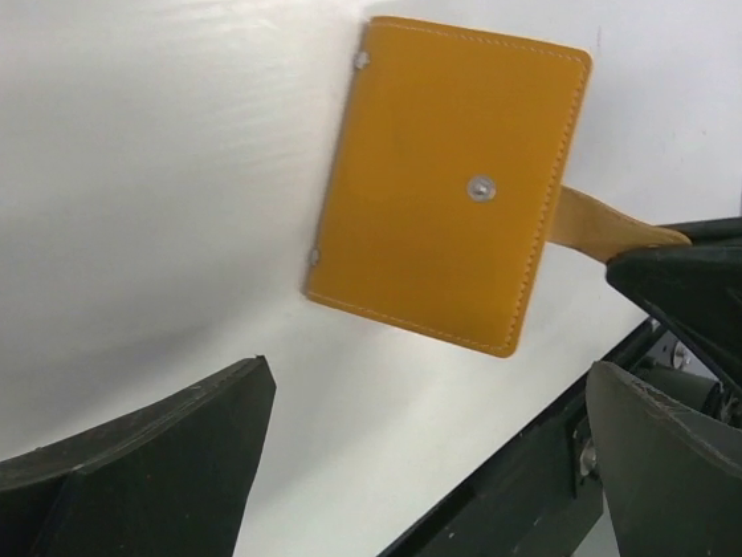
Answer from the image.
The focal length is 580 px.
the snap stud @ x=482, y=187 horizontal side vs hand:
Right
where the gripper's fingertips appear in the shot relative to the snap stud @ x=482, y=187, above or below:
Below
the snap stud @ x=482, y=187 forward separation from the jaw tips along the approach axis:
69mm
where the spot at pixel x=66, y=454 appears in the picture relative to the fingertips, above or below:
Below
